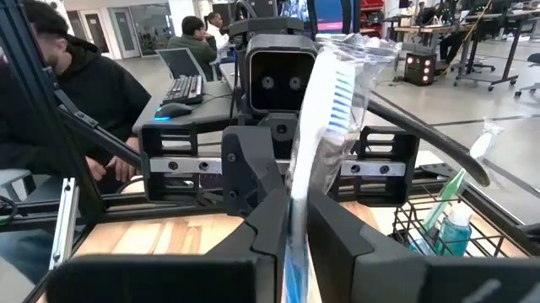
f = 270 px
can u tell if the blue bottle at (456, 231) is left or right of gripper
right

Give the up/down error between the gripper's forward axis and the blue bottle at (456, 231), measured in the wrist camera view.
16.1 centimeters down

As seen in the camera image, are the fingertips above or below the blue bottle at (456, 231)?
above

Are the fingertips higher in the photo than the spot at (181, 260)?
yes

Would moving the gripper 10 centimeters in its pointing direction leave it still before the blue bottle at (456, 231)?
yes

